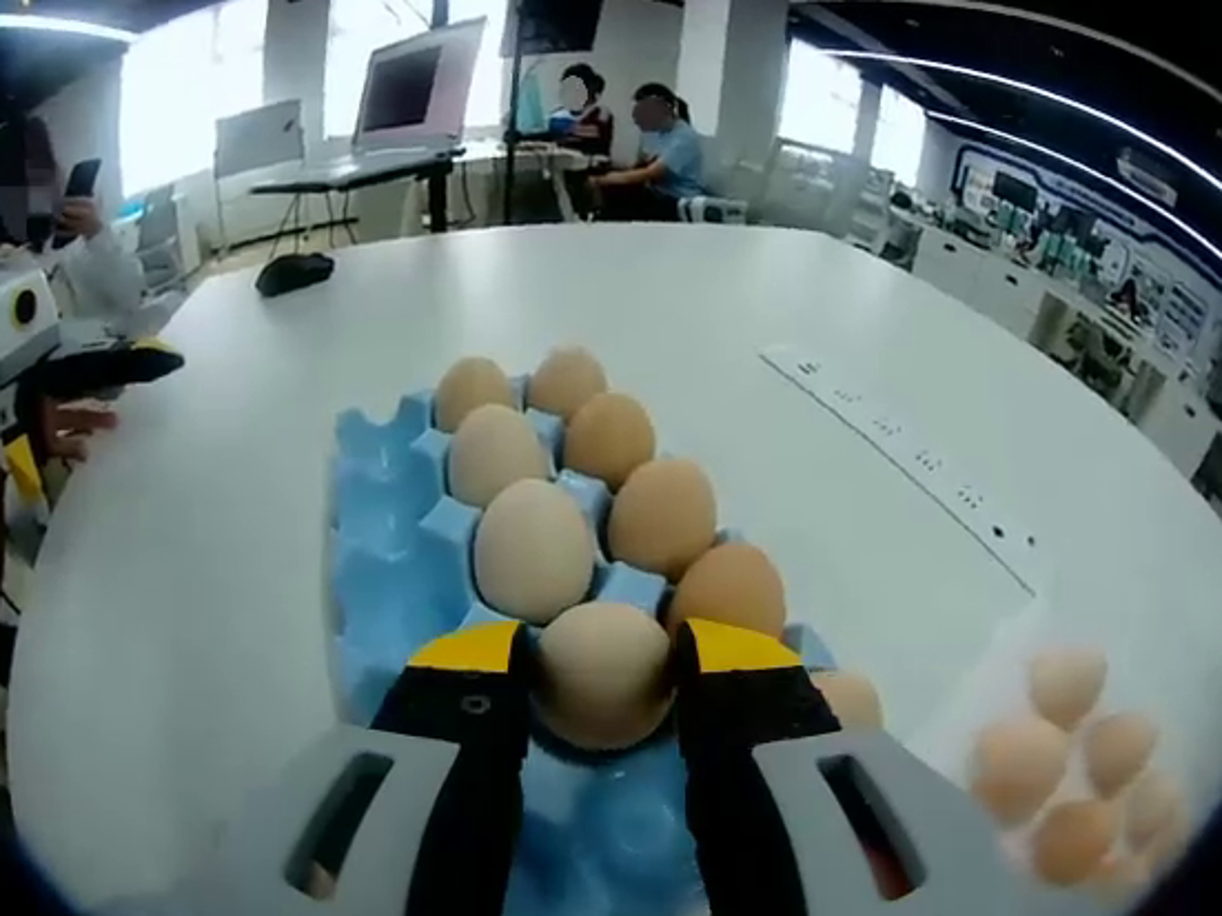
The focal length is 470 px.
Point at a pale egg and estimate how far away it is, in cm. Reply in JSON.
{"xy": [535, 535], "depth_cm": 13.8}
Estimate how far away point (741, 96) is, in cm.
341.6
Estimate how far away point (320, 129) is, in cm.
313.2
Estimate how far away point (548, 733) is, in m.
0.10
